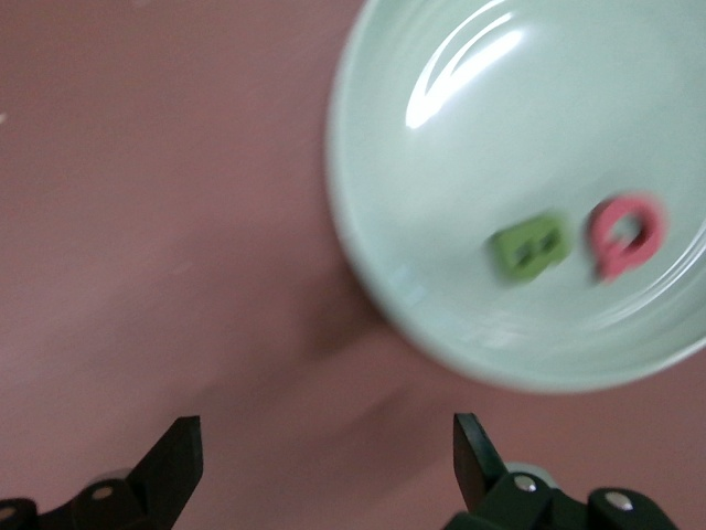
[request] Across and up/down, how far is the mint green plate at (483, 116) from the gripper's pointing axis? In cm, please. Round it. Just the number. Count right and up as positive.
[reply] [7, 12]
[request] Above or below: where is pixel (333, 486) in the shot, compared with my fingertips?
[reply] below
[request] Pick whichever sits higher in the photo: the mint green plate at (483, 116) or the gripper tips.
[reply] the mint green plate at (483, 116)
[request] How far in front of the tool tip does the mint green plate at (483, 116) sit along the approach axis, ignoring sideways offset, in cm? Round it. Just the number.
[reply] 3
